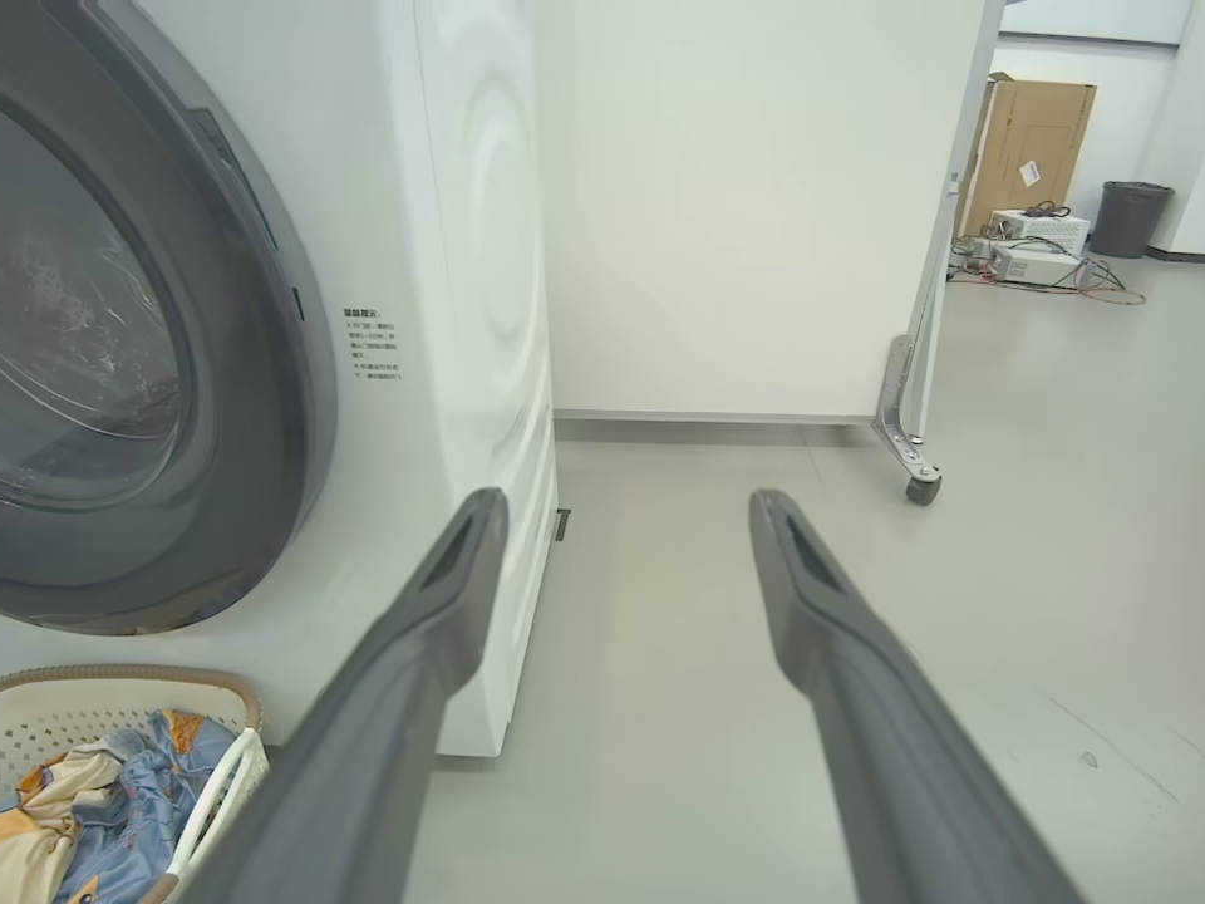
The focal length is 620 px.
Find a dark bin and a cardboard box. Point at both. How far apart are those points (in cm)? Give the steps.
Dark bin: at (1134, 216), depth ~ 239.2 cm
Cardboard box: at (1038, 139), depth ~ 245.8 cm
Difference across the image ~ 48.2 cm
Depth difference = 245.8 - 239.2 = 6.6 cm
Distance = sqrt(difference across the image**2 + depth difference**2) = sqrt(48.2**2 + 6.6**2) = 48.6 cm
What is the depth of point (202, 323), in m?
0.336
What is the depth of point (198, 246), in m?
0.306
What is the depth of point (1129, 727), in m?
0.638
